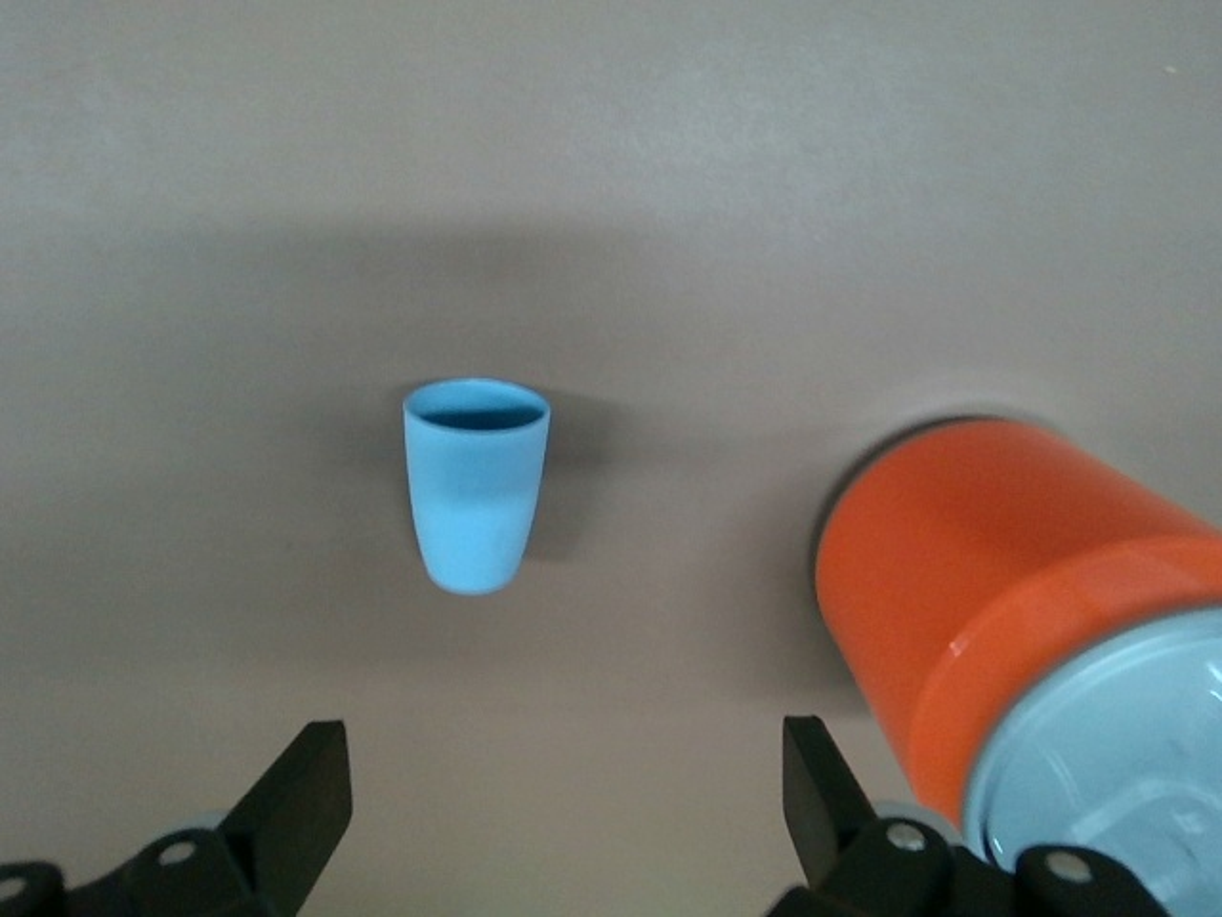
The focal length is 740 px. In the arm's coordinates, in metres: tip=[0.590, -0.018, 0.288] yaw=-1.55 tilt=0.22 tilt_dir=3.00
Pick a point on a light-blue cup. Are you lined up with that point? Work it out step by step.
Light-blue cup: at (451, 467)
Going straight down, the gripper lands at: (608, 407)
Error right in the image ≈ -0.078 m
Error up in the image ≈ -0.014 m
Image right, in the arm's axes = (cos(yaw), sin(yaw)) = (cos(-1.55), sin(-1.55)) = (0.021, -1.000)
Image up, in the arm's axes = (-sin(yaw), cos(yaw)) = (1.000, 0.021)
Move = error right * image right + error up * image up = -0.078 * (0.021, -1.000) + (-0.014) * (1.000, 0.021) = (-0.016, 0.078) m
Target = tip + move = (0.590, -0.018) + (-0.016, 0.078) = (0.574, 0.060) m
Length of the move = sqrt((-0.016)^2 + 0.078^2) = 0.080 m
Lined up (within 0.02 m)? 0.080 >= 0.02, so no
